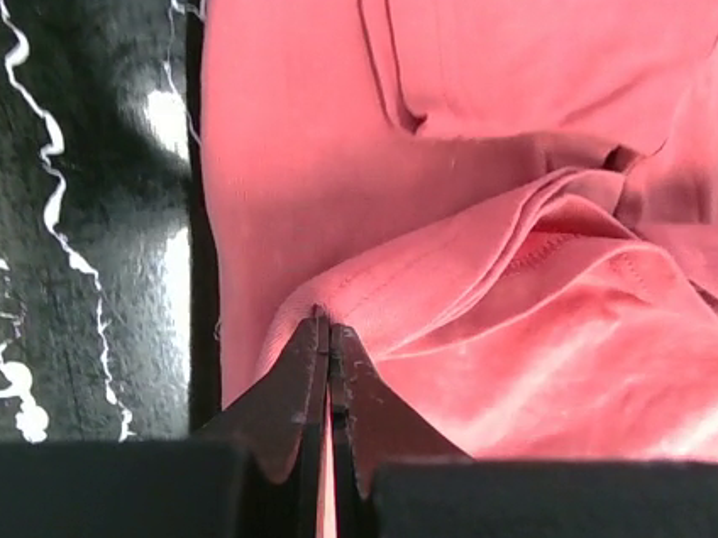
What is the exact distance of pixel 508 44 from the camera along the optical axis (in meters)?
0.21

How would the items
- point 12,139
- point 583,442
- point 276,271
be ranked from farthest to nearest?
point 583,442
point 276,271
point 12,139

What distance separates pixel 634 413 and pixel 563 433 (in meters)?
0.03

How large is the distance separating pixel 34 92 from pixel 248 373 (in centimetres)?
9.7

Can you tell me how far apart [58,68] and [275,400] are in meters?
0.12

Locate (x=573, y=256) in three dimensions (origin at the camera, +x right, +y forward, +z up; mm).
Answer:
(65, 203, 4)

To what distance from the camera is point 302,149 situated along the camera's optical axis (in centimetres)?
19.0

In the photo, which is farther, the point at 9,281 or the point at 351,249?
the point at 351,249

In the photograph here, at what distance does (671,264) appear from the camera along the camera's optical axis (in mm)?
203

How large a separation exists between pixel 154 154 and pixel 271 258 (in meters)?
0.04

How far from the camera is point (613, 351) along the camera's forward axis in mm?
235

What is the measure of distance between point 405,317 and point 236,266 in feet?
0.17

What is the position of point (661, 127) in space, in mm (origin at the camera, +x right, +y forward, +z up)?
(109, 238, 51)

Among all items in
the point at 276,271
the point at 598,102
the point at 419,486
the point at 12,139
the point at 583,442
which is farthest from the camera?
the point at 583,442

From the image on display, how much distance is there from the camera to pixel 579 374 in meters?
0.24

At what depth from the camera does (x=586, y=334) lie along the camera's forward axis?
22.5cm

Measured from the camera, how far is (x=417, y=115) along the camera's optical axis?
0.20m

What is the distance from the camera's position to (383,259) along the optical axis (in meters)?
0.18

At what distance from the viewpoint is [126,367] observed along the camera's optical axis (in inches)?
7.87

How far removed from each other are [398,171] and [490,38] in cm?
5.0

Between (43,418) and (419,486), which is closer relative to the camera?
(419,486)

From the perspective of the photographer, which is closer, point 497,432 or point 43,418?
point 43,418

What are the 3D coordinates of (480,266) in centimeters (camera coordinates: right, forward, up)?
(3.3, 18.2, 0.1)
